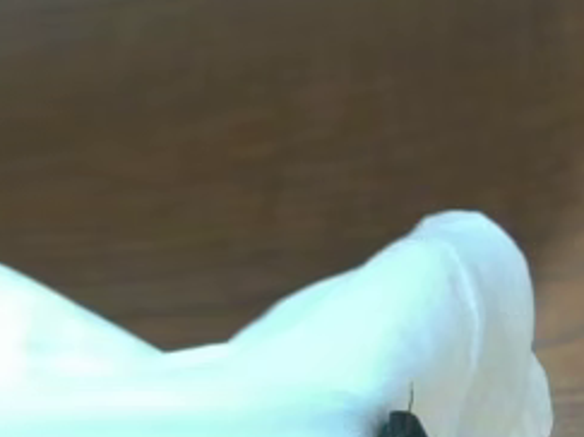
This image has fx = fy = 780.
> What is the distance between the camera and the surface at (224, 210)?
Estimated at 35.7 centimeters.
> Estimate the distance from the camera to the surface at (484, 130).
Maybe 31.5 centimeters.
> does the camera sit more than 20 centimeters from the surface at (104, 18)
Yes or no?
yes
> what depth is the surface at (491, 51) at
Roughly 31.5 centimeters from the viewpoint.
> Estimate, in the real 3D scene, the distance from the surface at (104, 18) to the surface at (224, 210).
Roughly 11.3 centimeters.
> Depth reading at the surface at (114, 291)?
About 37.6 centimeters.
